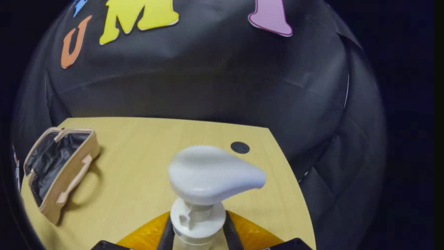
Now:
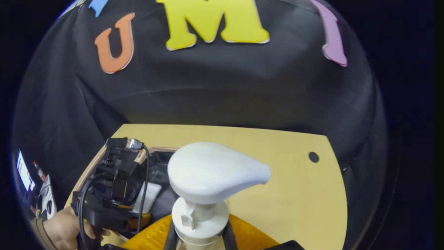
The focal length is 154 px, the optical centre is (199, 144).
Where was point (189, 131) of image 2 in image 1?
[109, 121]
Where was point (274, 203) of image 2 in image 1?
[158, 194]
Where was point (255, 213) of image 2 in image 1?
[130, 202]
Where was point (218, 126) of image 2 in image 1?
[137, 116]
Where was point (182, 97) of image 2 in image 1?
[107, 88]
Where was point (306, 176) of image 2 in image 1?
hidden
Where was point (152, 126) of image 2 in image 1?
[85, 118]
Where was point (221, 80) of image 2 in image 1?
[135, 67]
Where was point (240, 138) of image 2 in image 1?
[152, 126]
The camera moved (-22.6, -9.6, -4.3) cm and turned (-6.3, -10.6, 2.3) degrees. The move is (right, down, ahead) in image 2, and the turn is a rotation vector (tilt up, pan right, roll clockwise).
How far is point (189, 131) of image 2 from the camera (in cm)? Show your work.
Same point in image 1: (109, 121)
Lens distortion: too large to triangulate
Depth ≈ 63.7 cm
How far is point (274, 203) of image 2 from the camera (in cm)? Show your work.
Same point in image 1: (158, 194)
Lens distortion: too large to triangulate
Depth ≈ 35.2 cm
